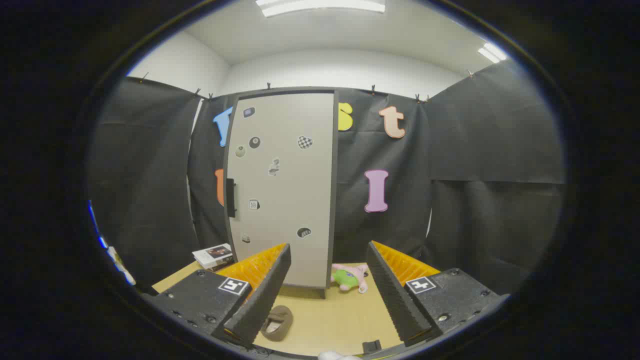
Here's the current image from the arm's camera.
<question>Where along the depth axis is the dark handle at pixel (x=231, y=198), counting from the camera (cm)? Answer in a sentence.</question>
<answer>The distance between the lens and the dark handle at pixel (x=231, y=198) is 50.2 cm.</answer>
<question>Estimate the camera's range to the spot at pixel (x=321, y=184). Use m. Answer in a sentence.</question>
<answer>Looking through the camera, the spot at pixel (x=321, y=184) is about 0.495 m away.</answer>
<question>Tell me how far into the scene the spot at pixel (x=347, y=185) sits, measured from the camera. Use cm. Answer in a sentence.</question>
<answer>Measured from the camera, the spot at pixel (x=347, y=185) is 104.6 cm away.</answer>
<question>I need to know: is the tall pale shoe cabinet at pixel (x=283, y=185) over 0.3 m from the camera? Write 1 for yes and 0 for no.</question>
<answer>1</answer>
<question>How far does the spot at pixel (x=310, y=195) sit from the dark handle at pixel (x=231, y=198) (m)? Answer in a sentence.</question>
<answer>A straight line from the dark handle at pixel (x=231, y=198) to the spot at pixel (x=310, y=195) would be 0.283 m long.</answer>
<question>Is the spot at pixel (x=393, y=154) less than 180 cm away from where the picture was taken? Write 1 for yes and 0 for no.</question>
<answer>1</answer>
